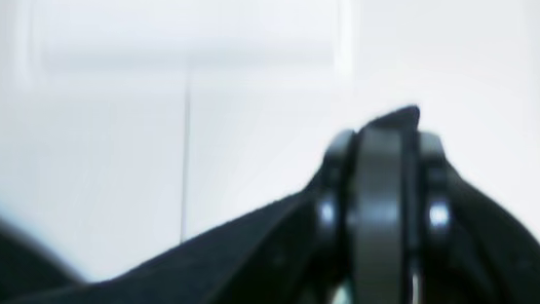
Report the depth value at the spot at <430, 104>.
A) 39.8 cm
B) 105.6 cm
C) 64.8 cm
A
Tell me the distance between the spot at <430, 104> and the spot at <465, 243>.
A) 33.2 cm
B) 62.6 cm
A
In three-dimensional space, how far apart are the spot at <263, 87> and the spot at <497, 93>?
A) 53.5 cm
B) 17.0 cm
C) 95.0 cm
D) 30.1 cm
B
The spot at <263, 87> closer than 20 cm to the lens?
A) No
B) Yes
A
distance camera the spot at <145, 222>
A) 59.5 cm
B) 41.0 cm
B
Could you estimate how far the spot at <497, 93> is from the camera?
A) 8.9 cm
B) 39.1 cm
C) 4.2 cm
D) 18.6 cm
B
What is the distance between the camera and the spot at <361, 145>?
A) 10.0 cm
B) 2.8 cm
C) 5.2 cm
A
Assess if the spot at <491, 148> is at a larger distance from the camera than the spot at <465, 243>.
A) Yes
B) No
A
